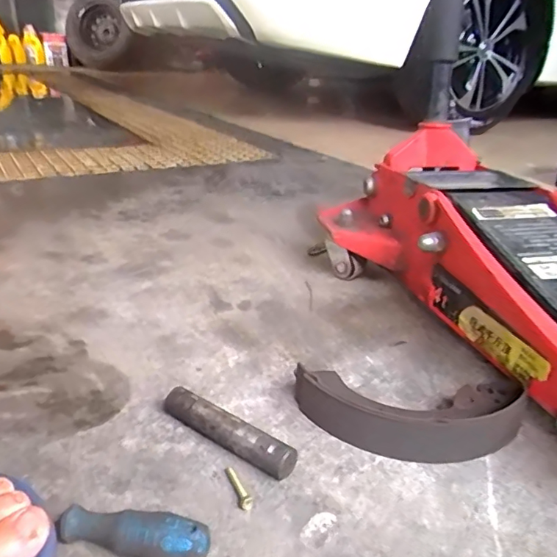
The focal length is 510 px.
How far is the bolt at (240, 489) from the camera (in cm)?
38.0
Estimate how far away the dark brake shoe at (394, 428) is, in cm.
44.3
